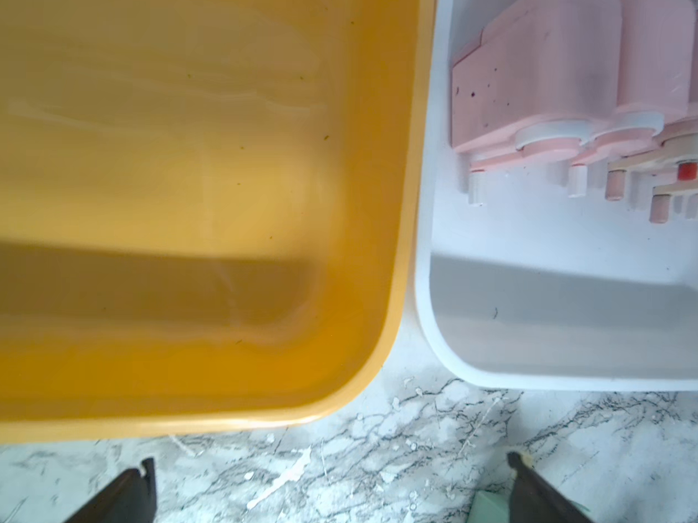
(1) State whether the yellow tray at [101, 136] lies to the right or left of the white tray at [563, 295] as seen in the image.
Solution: left
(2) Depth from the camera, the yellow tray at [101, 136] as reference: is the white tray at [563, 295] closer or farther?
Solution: farther
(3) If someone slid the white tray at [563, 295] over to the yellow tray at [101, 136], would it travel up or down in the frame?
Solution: up
